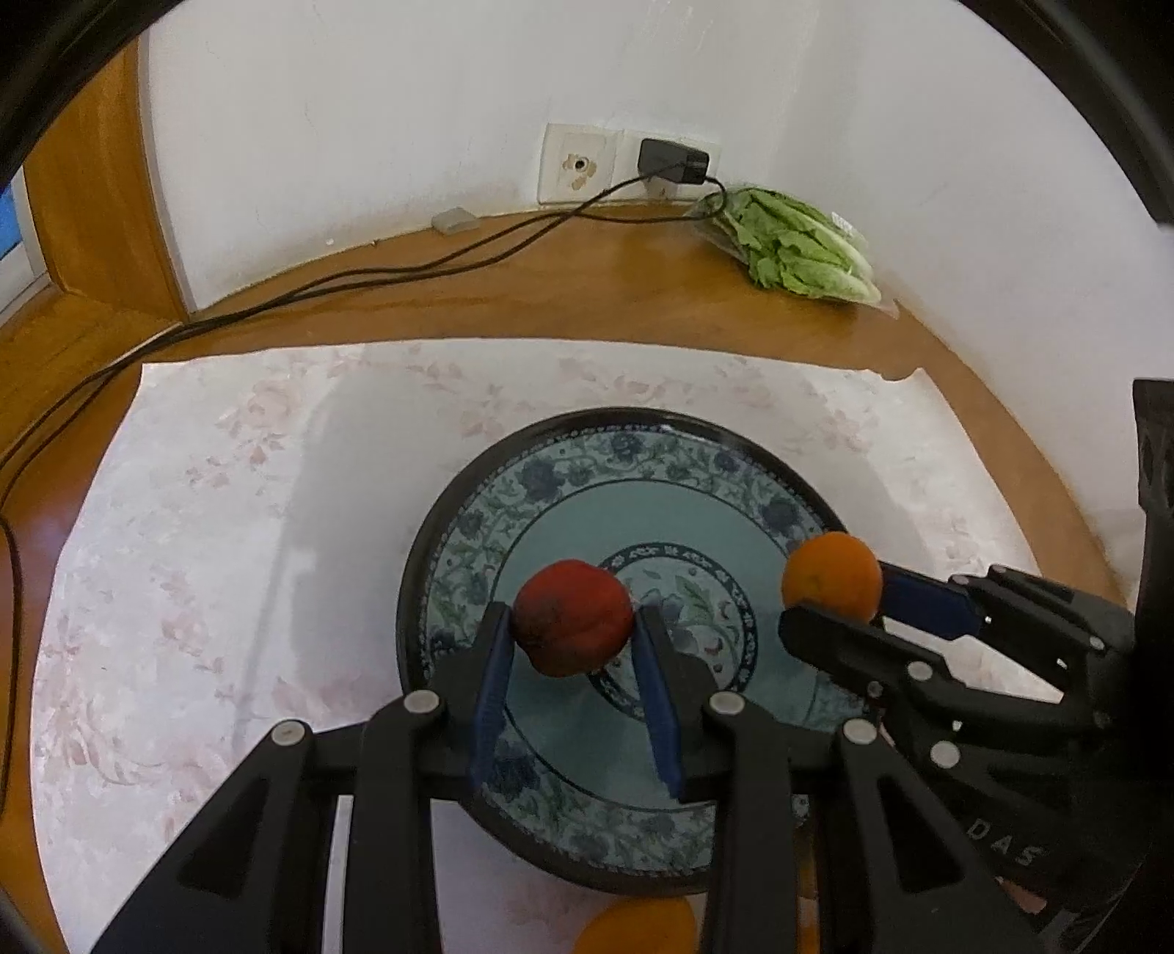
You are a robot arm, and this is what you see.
Estimate the distance that separates the charger at pixel (666, 160) and the orange at pixel (833, 571). Measure in millimetres. Roughly is fine. Just the number.
436
I want to know how far the white cloth at pixel (230, 568) is from the red fruit at pixel (572, 610). Measure in millimetres. Roughly is fine. Just the number.
133
Tell me which of the white cloth and the red fruit sits nearer to the lens.
red fruit
What's the actual width across the red fruit? Measure in millimetres. Roughly is fine. Just the number.
30
Of the two, the charger and the blue patterned plate, which one is farther back?
charger
